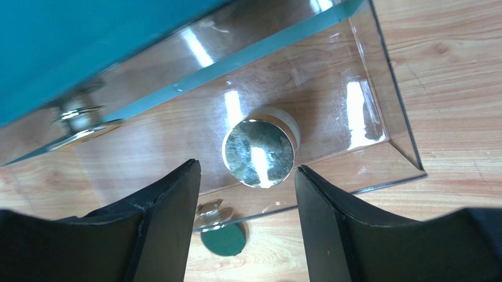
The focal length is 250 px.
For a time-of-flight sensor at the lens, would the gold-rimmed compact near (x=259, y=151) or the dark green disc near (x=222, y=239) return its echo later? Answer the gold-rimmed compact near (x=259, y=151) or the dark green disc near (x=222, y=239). the dark green disc
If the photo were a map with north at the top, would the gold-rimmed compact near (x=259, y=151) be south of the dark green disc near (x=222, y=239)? no
